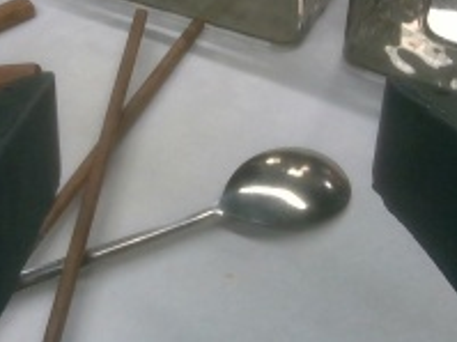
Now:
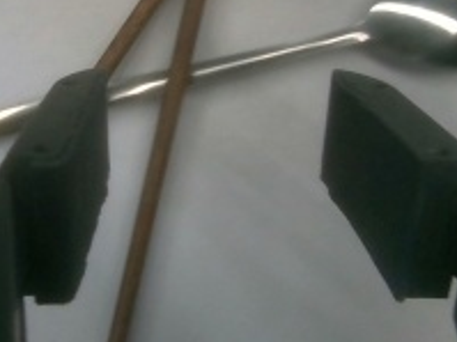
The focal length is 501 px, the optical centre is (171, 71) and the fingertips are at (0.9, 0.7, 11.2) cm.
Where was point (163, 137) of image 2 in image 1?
[60, 305]
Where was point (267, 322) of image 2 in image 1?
out of view
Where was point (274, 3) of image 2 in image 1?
[153, 198]
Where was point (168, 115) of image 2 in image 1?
[66, 287]
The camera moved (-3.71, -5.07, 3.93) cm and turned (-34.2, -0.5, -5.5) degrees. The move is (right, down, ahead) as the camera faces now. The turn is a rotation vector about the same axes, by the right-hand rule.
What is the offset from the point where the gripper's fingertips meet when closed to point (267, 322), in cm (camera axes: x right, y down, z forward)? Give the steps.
Match in image 1: out of view, so can't triangulate
Depth ≈ 13.8 cm
Right of the camera = (x − centre x) × depth / focal length = (267 − 171) × 13.8 / 501 = 2.6 cm
Down from the camera = (y − centre y) × depth / focal length = (322 − 71) × 13.8 / 501 = 6.9 cm
Offset = (right, down, depth) − fingertips = (2.6, 6.9, 13.8) − (0.9, 0.7, 11.2) = (1.7, 6.2, 2.6) cm
Between the fingers? no
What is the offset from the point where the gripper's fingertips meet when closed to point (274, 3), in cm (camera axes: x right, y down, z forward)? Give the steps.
Match in image 1: (153, 198)
Lens distortion: small
Without the rotation = (153, 198) rotated by (34.2, 0.5, 5.5) degrees = (160, -113)
Shift in y = -113 − 3 = -116 px
Pixels from centre = -113 − 71 = -184 px
Depth = (focal length × move down − pixels from centre × move ahead) / shift = (501 × (-5.07) − (-184) × 3.93) / (-116) = (-2540.07 − (-723.12)) / (-116) = -1816.95 / (-116) = 15.7 cm
Right of the camera = (x − centre x) × depth / focal length = (274 − 171) × 15.7 / 501 = 3.2 cm
Down from the camera = (y − centre y) × depth / focal length = (3 − 71) × 15.7 / 501 = -2.1 cm
Offset = (right, down, depth) − fingertips = (3.2, -2.1, 15.7) − (0.9, 0.7, 11.2) = (2.3, -2.8, 4.5) cm
Between the fingers? no
